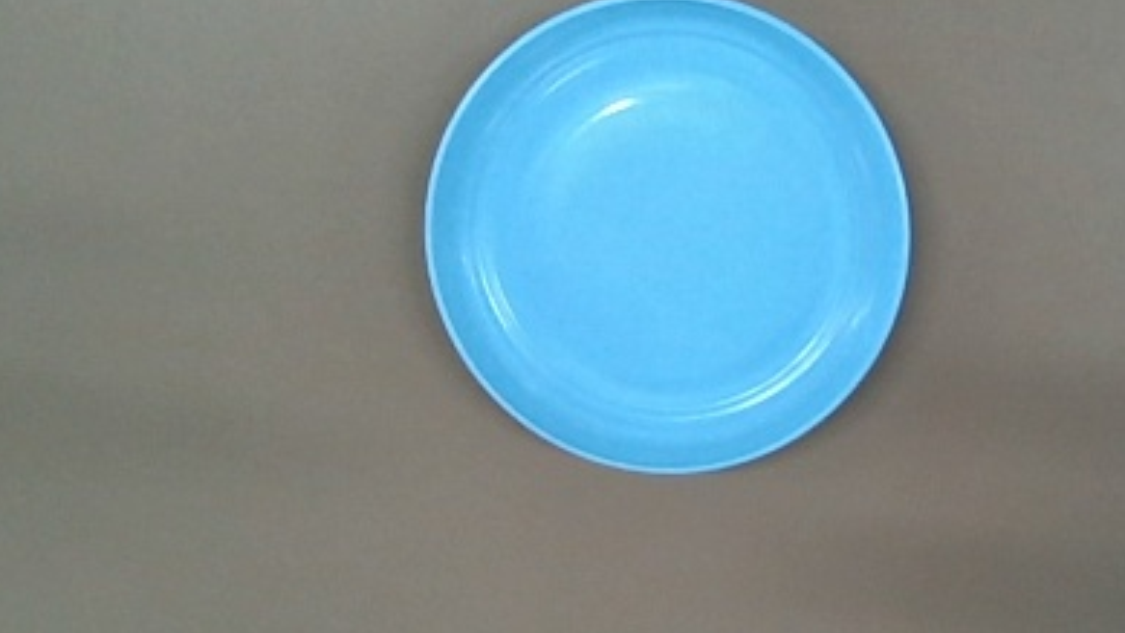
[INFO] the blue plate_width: 0.20 meters
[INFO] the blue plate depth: 0.47 meters
